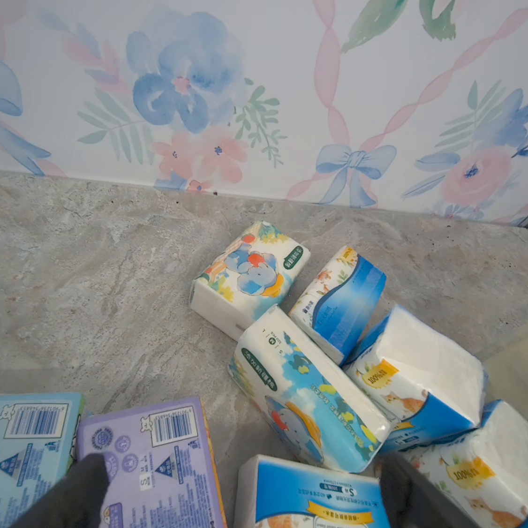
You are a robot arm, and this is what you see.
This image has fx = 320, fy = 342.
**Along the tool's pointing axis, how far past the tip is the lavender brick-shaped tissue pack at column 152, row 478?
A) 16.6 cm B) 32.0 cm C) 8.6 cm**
C) 8.6 cm

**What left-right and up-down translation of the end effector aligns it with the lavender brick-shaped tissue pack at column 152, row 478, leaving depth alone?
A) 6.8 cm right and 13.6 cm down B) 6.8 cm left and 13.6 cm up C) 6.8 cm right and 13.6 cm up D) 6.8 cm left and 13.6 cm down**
D) 6.8 cm left and 13.6 cm down

